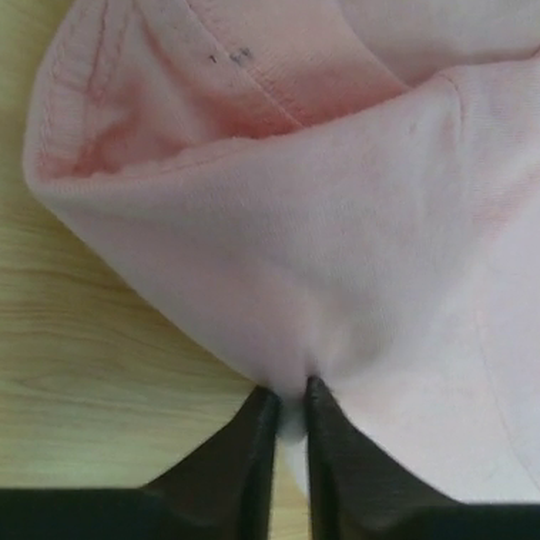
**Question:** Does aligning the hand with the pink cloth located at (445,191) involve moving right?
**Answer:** Yes.

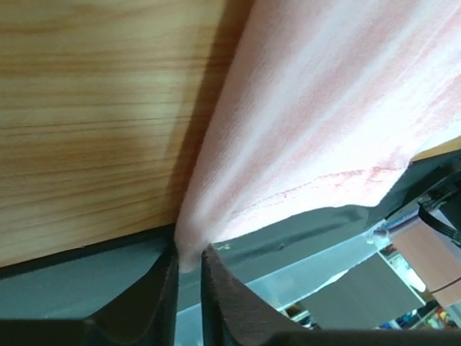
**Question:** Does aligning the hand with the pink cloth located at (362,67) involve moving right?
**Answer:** Yes.

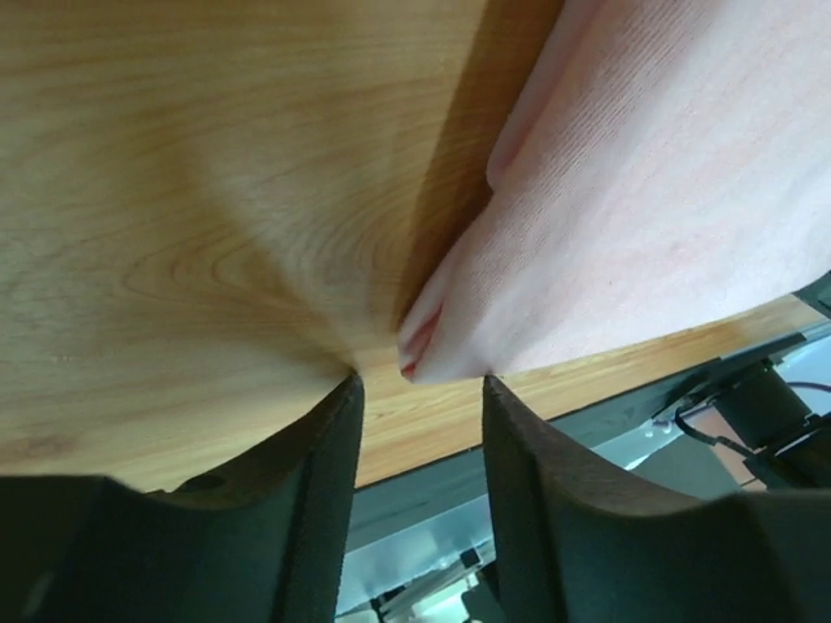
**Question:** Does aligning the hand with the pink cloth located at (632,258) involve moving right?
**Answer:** Yes.

